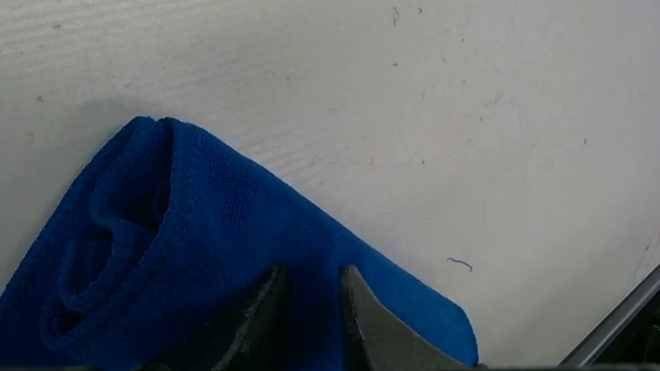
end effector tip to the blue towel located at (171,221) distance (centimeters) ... 5
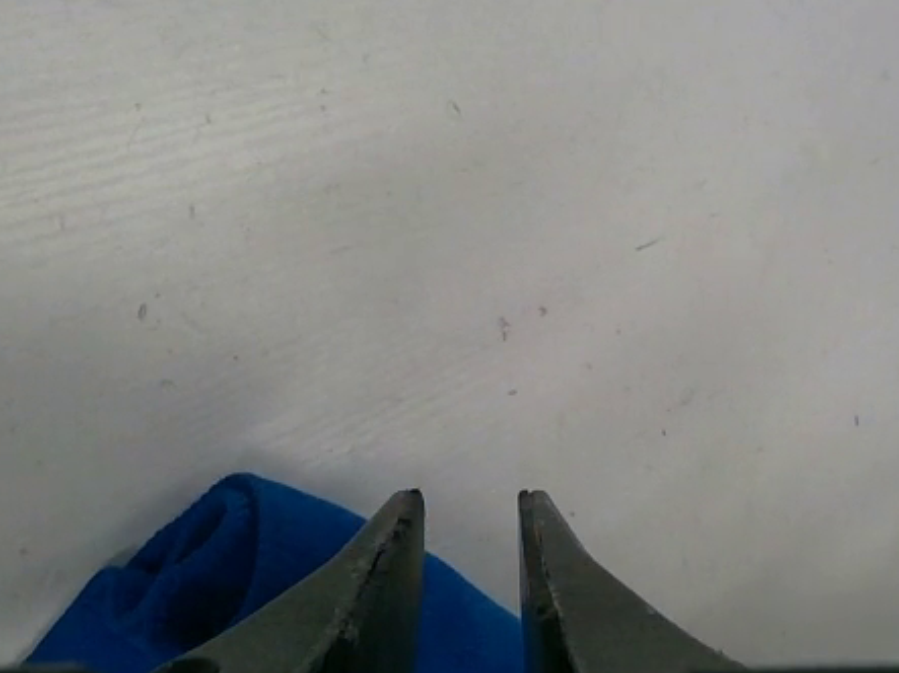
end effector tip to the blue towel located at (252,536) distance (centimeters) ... 6
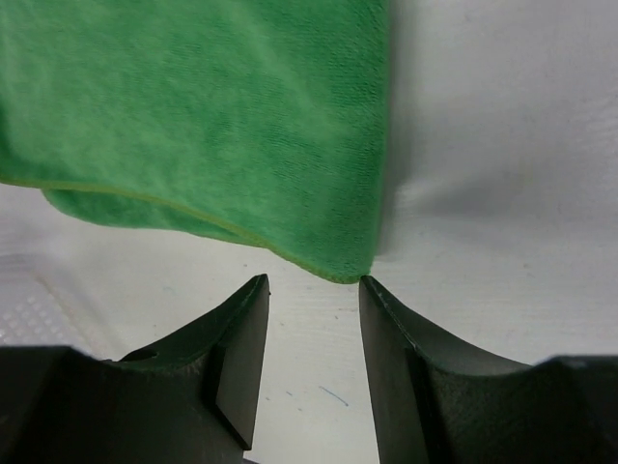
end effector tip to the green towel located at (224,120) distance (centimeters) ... 9
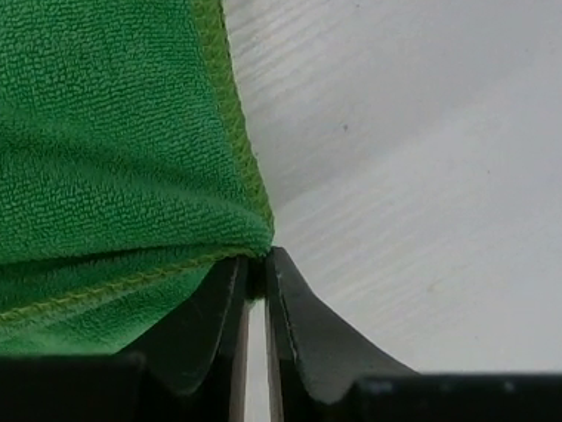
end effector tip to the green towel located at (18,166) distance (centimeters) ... 6
